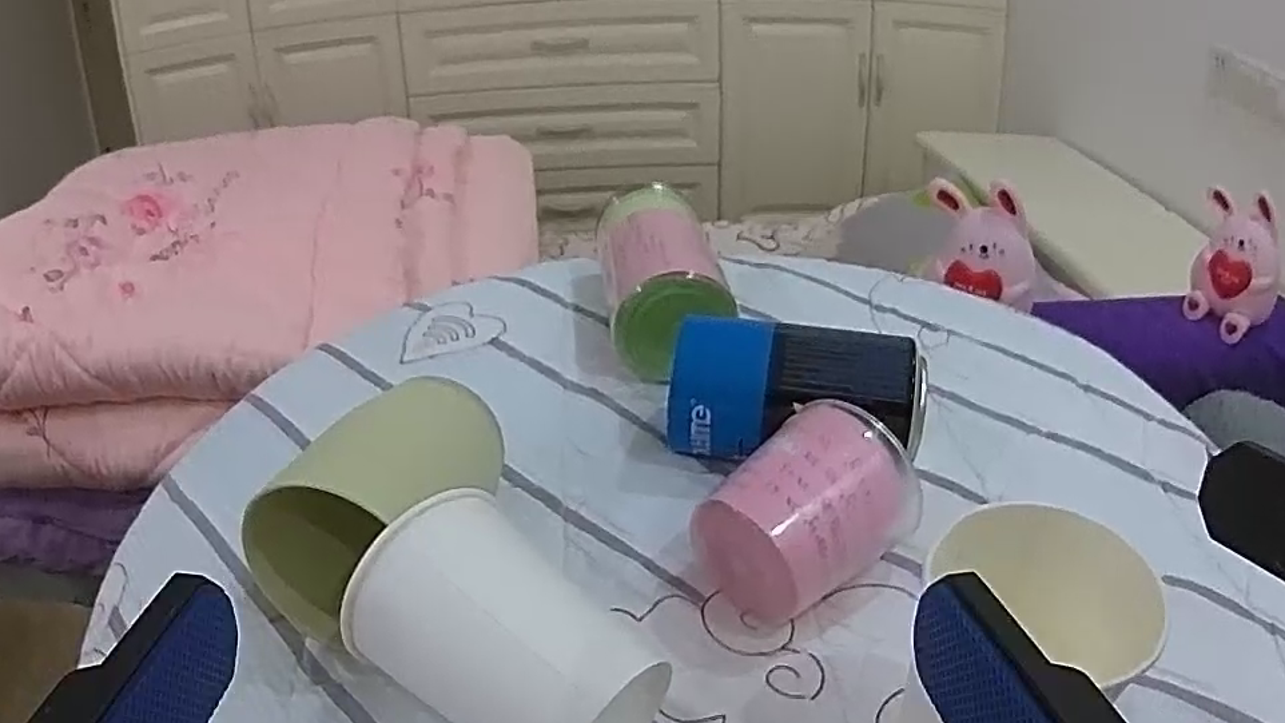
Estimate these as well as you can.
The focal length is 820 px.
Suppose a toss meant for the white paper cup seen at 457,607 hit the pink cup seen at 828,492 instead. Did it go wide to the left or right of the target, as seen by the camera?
right

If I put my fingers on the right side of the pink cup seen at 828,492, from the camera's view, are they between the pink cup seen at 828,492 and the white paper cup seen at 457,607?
no

